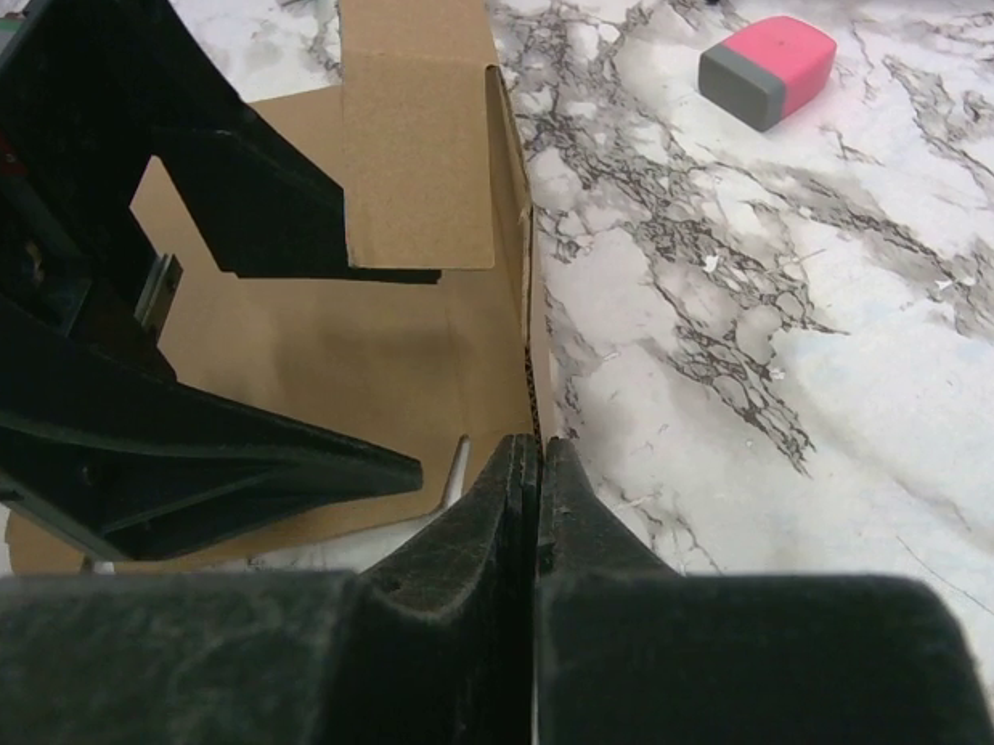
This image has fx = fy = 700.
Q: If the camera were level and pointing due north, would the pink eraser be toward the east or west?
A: east
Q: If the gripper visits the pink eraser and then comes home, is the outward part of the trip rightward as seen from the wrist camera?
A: yes
